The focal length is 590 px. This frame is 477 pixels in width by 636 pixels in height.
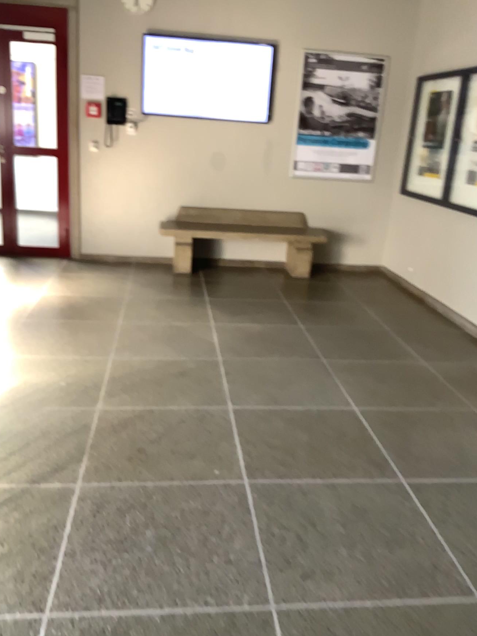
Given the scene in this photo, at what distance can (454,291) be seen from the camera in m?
4.87

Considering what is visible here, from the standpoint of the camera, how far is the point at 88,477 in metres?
2.45

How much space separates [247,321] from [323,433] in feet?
5.62

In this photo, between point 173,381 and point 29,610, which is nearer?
point 29,610

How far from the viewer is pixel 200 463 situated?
2611 millimetres

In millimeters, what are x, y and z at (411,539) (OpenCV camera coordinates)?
(642, 827, 2211)

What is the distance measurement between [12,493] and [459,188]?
4.07 m

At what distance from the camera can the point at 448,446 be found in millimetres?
2899

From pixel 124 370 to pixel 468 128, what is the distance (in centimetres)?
337

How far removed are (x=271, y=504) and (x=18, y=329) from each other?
2.40 m

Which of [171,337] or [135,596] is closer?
[135,596]

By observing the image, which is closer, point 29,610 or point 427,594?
point 29,610

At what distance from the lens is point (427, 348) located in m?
4.25

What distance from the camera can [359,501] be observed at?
2.42m

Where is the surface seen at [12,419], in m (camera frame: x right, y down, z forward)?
(-1.10, 0.50, 2.87)

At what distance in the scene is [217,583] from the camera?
194 centimetres

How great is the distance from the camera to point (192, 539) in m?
2.13

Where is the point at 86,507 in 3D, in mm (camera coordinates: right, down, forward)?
(-585, 727, 2270)

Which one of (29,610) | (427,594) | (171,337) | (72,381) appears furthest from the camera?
(171,337)

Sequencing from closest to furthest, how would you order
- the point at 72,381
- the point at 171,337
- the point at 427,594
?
the point at 427,594, the point at 72,381, the point at 171,337

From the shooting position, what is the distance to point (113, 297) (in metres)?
4.90

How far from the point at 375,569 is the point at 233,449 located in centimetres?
88

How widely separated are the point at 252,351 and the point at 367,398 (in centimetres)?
89
